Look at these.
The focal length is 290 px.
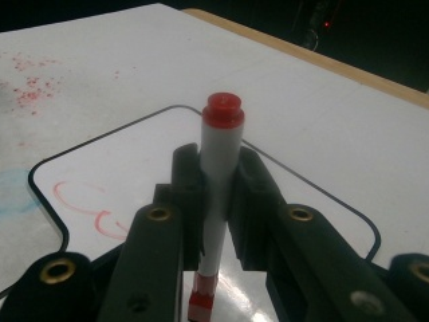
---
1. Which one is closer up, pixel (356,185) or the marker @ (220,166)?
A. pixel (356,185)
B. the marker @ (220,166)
B. the marker @ (220,166)
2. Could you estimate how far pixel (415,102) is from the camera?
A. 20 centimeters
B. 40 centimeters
B. 40 centimeters
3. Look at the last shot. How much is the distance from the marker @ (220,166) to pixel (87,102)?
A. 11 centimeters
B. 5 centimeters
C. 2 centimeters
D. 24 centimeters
D. 24 centimeters
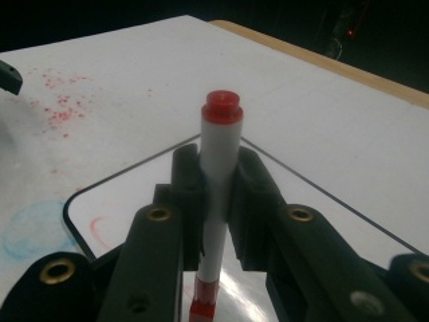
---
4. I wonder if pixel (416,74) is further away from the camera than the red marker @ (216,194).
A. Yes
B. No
A. Yes
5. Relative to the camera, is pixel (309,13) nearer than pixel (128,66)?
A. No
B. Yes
A. No
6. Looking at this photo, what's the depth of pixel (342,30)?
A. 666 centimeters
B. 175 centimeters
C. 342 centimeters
B. 175 centimeters
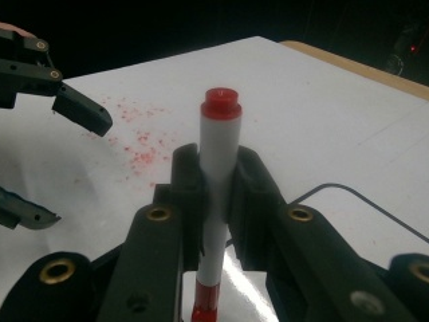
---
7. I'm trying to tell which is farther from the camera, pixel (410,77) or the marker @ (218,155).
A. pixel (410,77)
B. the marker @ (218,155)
A. pixel (410,77)
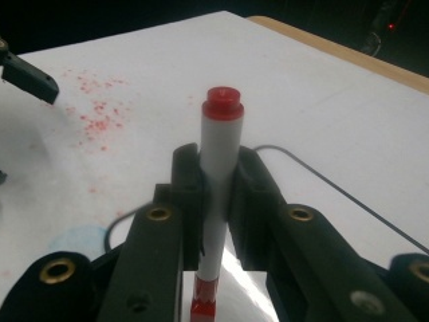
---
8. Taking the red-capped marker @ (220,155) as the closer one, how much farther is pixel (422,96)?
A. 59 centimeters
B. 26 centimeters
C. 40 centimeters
B. 26 centimeters
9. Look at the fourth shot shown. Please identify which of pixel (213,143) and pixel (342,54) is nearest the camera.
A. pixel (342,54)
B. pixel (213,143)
B. pixel (213,143)
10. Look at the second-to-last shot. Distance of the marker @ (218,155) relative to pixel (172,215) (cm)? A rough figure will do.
2 centimeters.
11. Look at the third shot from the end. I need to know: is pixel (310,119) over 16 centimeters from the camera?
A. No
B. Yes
B. Yes
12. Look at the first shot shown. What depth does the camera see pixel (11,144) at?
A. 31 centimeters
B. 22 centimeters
B. 22 centimeters
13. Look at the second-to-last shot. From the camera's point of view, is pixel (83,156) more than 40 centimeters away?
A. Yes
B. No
B. No
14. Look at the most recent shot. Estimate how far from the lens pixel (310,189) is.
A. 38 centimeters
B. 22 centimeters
B. 22 centimeters
